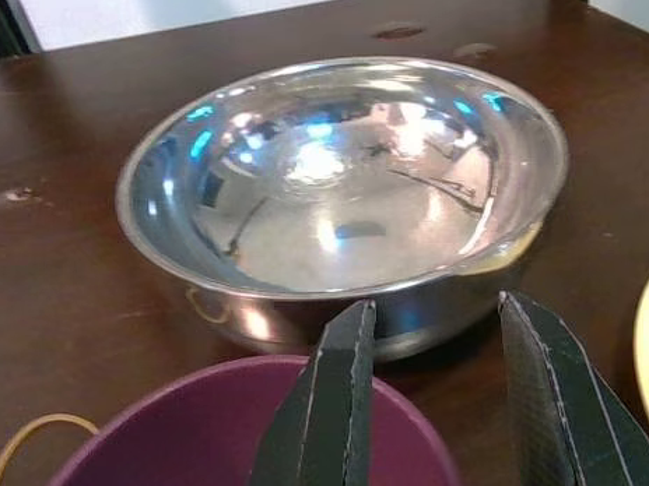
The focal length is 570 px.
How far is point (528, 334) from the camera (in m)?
0.092
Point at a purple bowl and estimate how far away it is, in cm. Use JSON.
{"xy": [188, 439], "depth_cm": 17.3}
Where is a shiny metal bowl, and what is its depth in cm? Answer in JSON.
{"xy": [312, 187], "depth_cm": 29.5}
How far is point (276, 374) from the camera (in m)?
0.179
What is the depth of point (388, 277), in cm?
25.6
